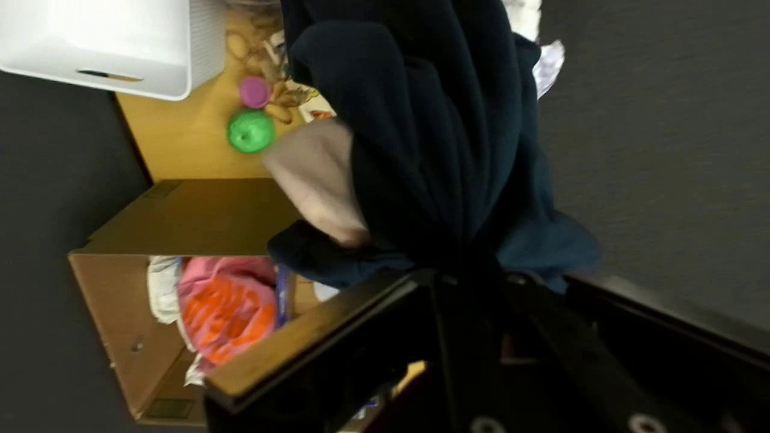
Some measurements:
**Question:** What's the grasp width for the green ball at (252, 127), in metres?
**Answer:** 0.075 m

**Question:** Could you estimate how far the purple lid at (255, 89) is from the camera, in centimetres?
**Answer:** 70.6 cm

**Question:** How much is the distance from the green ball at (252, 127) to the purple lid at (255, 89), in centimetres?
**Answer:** 6.0 cm

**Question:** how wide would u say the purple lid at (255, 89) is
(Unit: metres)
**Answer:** 0.047 m

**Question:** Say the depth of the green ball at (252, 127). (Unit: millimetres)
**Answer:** 722 mm

